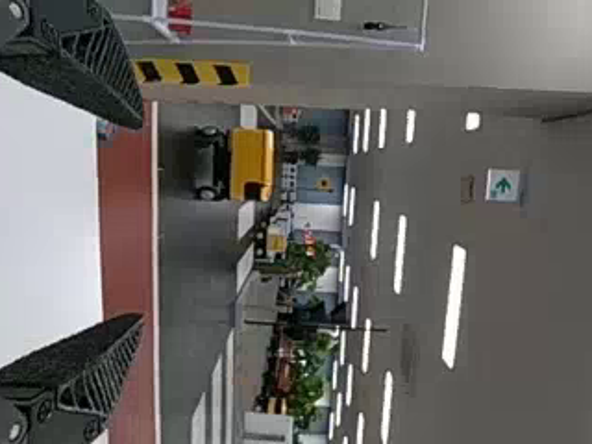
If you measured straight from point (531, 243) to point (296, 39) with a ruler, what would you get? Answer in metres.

2.168 metres

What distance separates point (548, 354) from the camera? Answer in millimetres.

2569 millimetres

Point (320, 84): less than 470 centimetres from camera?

yes

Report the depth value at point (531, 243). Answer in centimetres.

282.3 centimetres

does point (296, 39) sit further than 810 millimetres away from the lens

yes

